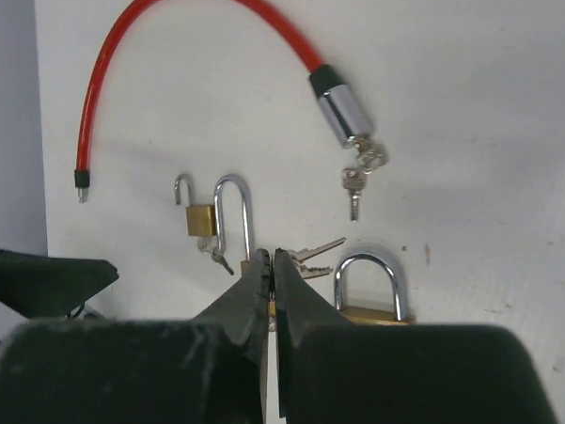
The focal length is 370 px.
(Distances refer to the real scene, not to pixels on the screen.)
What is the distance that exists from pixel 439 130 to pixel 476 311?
0.402 ft

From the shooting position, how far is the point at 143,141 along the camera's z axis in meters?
0.426

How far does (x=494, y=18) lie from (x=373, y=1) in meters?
0.079

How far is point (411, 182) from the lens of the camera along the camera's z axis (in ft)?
0.839

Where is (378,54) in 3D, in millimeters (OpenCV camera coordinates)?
(67, -110, 257)

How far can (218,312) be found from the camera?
0.083 metres

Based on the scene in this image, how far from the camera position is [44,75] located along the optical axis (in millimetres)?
549

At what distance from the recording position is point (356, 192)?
0.912ft

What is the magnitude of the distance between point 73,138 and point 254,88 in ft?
1.118

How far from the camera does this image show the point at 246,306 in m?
0.088

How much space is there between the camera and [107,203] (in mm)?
492

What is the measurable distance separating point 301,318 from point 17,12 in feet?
2.470

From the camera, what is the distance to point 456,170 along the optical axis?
23.8 cm

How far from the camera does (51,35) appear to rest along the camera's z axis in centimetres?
52.0

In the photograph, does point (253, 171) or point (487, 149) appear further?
point (253, 171)

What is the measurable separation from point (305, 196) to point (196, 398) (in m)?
0.281

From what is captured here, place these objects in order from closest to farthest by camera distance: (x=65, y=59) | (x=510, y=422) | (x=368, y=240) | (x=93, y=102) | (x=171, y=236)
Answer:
(x=510, y=422) < (x=368, y=240) < (x=171, y=236) < (x=93, y=102) < (x=65, y=59)

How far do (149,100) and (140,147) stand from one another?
57 mm

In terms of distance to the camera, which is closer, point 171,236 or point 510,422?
point 510,422

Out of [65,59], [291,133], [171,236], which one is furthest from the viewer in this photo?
[65,59]

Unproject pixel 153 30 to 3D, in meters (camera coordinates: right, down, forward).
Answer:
(-0.138, -0.195, 0.389)

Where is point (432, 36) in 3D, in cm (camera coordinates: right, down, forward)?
(9.7, -11.3, 23.5)
